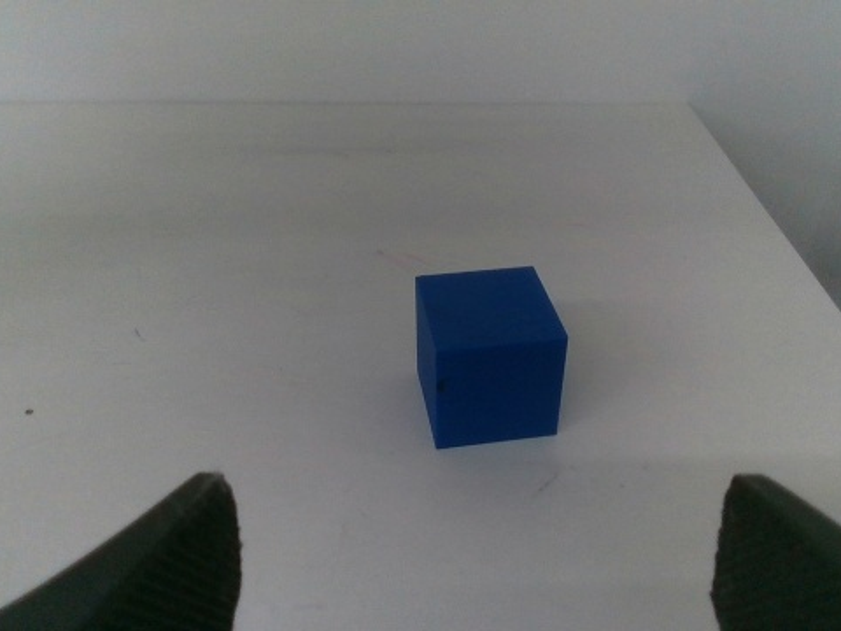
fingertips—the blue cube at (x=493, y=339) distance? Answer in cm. 17.2
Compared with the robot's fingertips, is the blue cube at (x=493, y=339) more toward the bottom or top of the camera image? top
